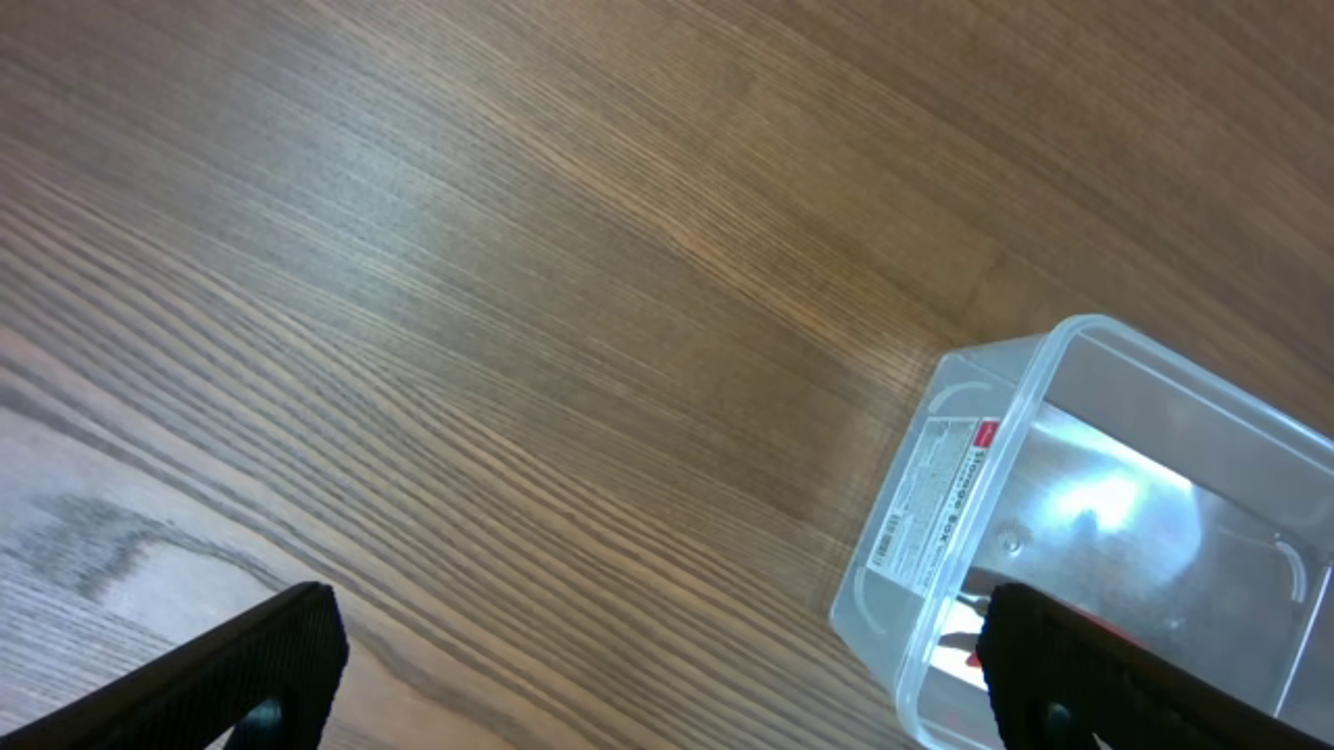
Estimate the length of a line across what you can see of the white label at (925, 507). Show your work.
True size ≈ 8.0 cm
Endpoints: (894, 582), (964, 417)
Apparent size = √((964 − 894)² + (582 − 417)²) = 179 px
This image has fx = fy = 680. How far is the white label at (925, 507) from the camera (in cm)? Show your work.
Depth = focal length × true size ÷ apparent size = 680 × 8.0 ÷ 179 = 30.4 cm
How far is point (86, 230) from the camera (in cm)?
29.3
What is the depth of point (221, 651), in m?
0.071
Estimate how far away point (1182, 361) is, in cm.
27.9
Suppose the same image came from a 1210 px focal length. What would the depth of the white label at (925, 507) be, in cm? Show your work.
Depth = focal length × true size ÷ apparent size = 1210 × 8.0 ÷ 179 = 54.1 cm
